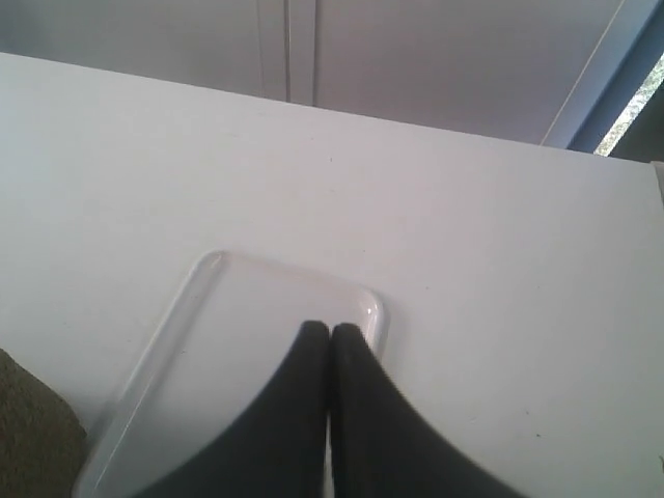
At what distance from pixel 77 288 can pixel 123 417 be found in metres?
0.143

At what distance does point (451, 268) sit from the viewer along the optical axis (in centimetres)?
53.1

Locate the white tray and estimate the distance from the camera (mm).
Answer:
(206, 343), 472 mm

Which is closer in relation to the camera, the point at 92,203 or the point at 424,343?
the point at 424,343

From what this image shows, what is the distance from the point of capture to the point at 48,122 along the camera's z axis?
64.2 cm

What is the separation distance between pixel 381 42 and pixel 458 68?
13.4 centimetres

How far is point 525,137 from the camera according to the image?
0.932m

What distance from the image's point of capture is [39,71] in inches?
27.74

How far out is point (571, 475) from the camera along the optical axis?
0.416 m

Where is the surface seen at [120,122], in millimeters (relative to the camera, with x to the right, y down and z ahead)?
(-263, -129, 644)

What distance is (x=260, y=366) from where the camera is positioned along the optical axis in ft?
1.508

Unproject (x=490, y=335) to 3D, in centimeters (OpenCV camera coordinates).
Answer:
(15.1, 10.4, 48.7)

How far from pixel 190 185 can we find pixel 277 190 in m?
0.099

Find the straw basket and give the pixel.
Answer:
(32,436)

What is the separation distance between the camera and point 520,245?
55.1 cm

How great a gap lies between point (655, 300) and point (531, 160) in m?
0.207

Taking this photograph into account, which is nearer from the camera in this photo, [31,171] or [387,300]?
[387,300]

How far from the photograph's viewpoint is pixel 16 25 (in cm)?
90.6

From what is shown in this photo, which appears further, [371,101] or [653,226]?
[371,101]
